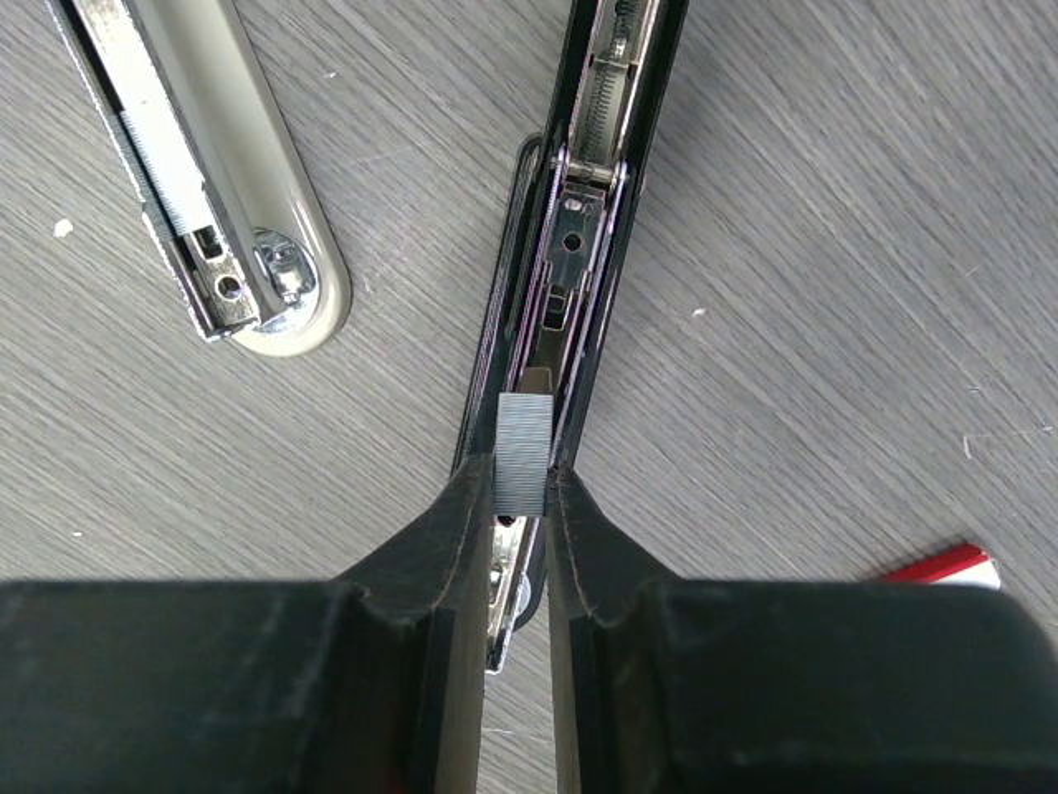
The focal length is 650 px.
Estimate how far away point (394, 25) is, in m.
0.155
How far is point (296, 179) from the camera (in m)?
0.162
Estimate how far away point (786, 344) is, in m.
0.184
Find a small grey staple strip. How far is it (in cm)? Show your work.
Pixel: (523, 417)
Edge pixels: (517, 515), (526, 395)
Size in the image = sqrt((526 - 517)**2 + (515 - 395)**2) = 120 px
Real size ~ 2.8 cm
Distance from the camera = focal length * real size / size in the image = 650 * 2.8 / 120 = 15.2 cm
